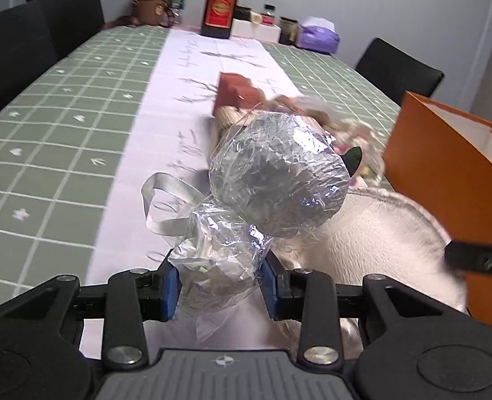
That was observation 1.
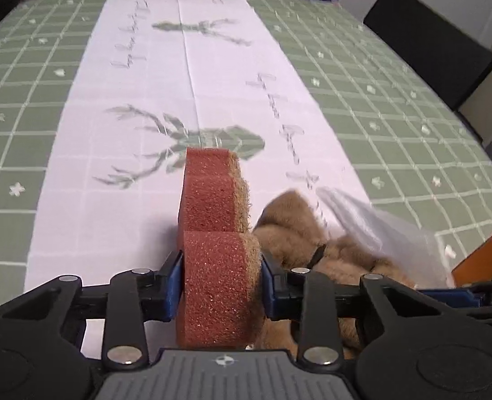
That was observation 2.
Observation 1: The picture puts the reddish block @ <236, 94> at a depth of 35.7cm.
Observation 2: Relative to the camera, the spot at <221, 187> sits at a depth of 16.2cm.
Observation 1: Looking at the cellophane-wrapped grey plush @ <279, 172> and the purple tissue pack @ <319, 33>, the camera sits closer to the cellophane-wrapped grey plush.
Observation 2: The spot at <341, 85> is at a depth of 45.8cm.
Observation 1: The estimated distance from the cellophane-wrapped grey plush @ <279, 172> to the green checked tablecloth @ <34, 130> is 34.4cm.
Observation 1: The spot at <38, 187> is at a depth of 27.1cm.
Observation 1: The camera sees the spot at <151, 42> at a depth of 76.3cm.
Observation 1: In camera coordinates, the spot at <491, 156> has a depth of 45.0cm.
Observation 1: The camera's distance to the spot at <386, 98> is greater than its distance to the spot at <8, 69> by 41.2cm.
